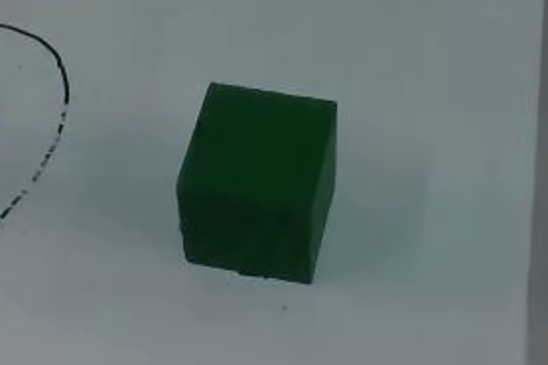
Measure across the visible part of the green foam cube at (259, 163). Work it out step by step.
Real size ≈ 6.7 cm
Opposite edges: (241, 272), (271, 91)
Apparent size = √((271 − 241)² + (272 − 91)²) = 183 px
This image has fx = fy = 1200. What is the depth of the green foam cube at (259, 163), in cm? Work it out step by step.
Depth = focal length × real size / apparent size = 1200 × 6.7 / 183 = 43.9 cm
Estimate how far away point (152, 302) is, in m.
0.433
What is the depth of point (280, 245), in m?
0.421
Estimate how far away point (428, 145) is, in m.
0.479
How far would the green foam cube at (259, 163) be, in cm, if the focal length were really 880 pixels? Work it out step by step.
Depth = focal length × real size / apparent size = 880 × 6.7 / 183 = 32.2 cm
